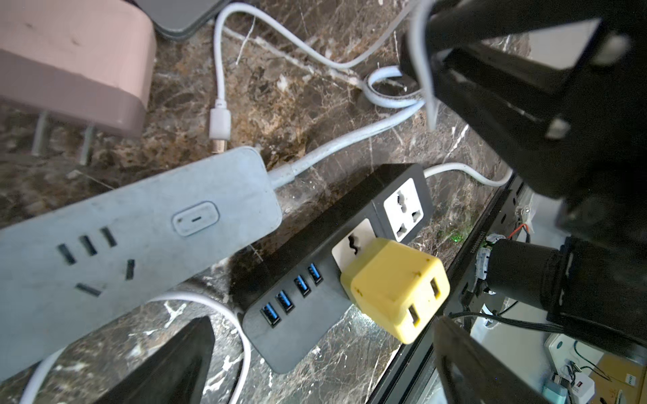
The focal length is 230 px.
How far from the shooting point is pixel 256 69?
0.447ft

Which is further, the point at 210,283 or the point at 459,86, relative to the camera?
the point at 210,283

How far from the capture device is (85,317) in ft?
0.277

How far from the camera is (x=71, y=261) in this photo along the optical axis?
8.2 cm

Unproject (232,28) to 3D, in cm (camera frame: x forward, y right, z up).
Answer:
(12.8, -5.0, 9.2)

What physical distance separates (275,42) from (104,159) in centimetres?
10.9

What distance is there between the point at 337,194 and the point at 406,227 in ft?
0.186

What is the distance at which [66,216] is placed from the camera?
8.0 centimetres

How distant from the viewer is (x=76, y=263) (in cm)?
8.2

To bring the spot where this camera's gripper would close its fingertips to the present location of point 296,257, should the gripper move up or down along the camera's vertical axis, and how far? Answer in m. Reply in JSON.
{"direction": "up", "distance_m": 0.020}

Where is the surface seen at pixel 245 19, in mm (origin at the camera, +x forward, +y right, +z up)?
(131, -43, 99)

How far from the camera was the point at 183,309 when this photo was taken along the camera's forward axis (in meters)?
0.126

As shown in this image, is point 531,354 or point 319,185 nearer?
point 319,185

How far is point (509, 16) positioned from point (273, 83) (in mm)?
115

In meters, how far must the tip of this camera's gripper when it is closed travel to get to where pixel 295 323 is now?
0.039

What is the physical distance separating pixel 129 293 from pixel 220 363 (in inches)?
3.02

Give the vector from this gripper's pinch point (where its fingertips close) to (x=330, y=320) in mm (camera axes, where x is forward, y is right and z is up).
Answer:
(46, 6, -19)

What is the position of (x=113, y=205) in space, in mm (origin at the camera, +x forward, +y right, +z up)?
(86, -79, -2)

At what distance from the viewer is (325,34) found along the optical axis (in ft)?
0.515

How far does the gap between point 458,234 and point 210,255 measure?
26.8 centimetres

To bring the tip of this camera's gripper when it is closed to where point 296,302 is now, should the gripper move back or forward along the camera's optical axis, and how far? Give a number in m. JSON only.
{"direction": "forward", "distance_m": 0.033}

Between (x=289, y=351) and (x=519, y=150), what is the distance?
0.140 meters

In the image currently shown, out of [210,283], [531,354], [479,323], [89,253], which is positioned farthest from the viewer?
[531,354]

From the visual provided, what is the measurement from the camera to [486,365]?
0.067 metres

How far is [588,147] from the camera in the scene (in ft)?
0.226

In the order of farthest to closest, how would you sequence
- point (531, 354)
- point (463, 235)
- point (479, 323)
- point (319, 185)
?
point (531, 354) → point (479, 323) → point (463, 235) → point (319, 185)

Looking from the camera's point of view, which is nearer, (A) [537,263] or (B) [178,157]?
(B) [178,157]
